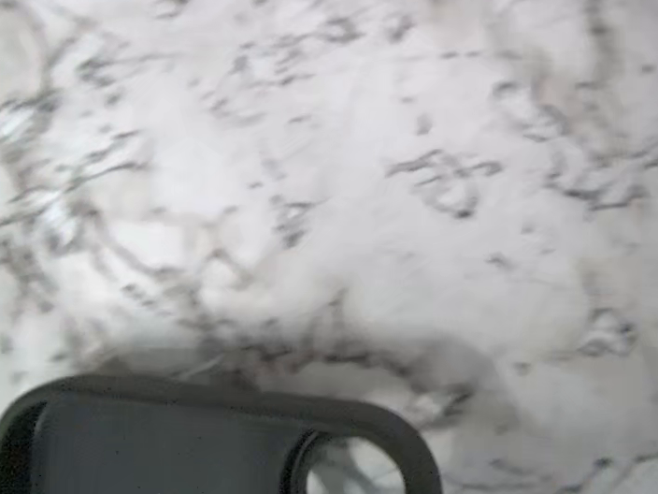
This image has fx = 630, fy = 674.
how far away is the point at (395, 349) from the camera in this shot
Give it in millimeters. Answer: ~114 millimetres
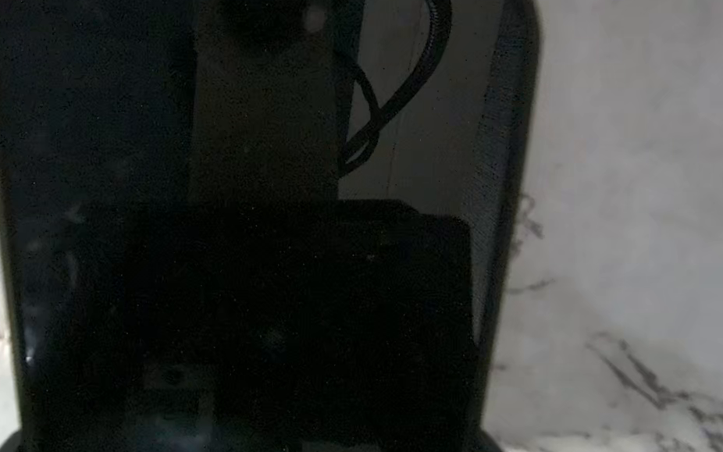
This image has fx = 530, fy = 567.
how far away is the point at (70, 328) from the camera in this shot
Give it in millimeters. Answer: ~72 millimetres
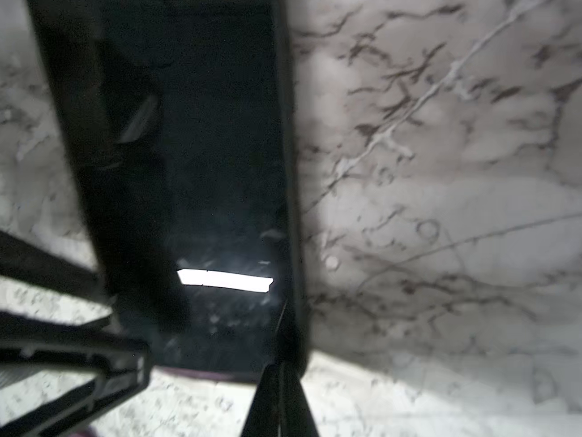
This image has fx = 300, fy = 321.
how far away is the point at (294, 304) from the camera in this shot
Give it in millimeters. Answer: ~104 millimetres
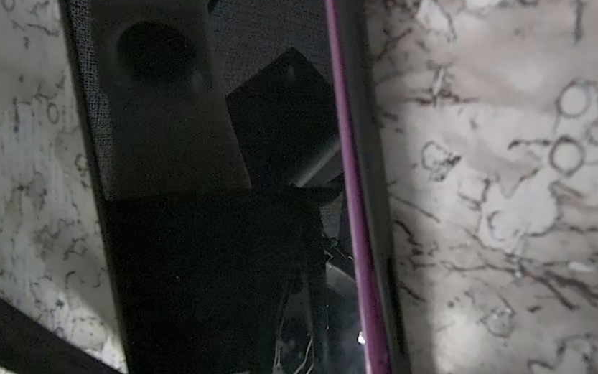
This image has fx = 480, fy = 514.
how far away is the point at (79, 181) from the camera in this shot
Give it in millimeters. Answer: ~148 millimetres
